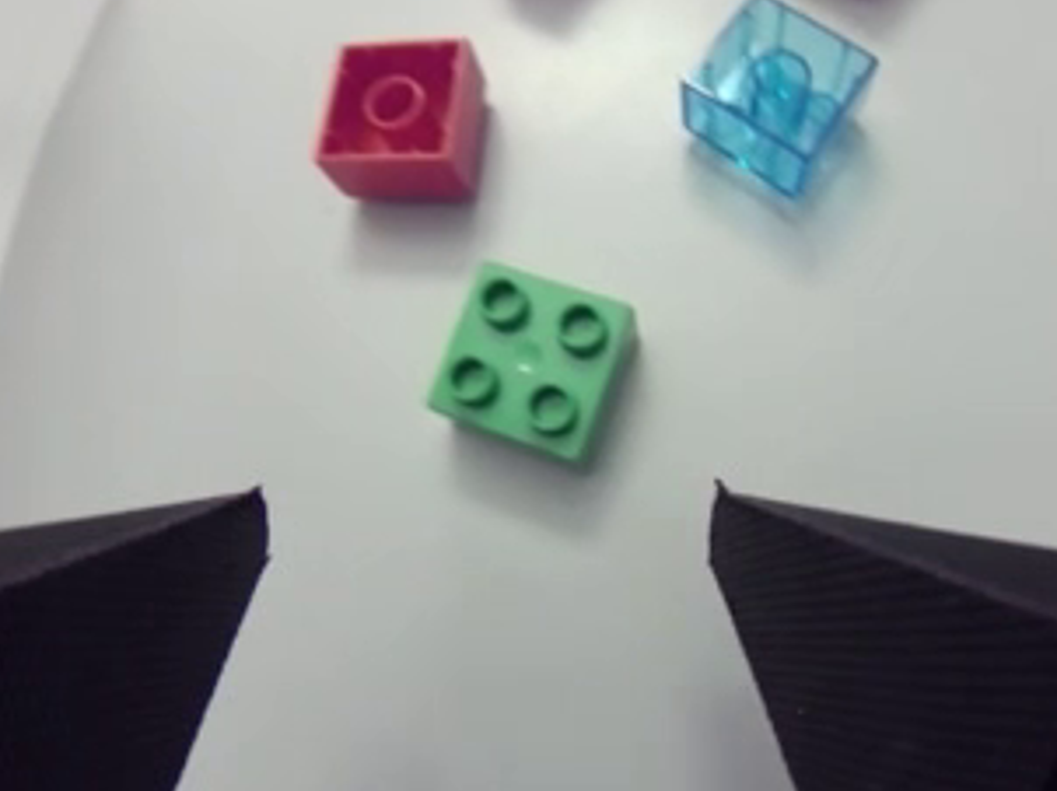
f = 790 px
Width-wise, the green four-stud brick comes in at 3.3 centimetres.
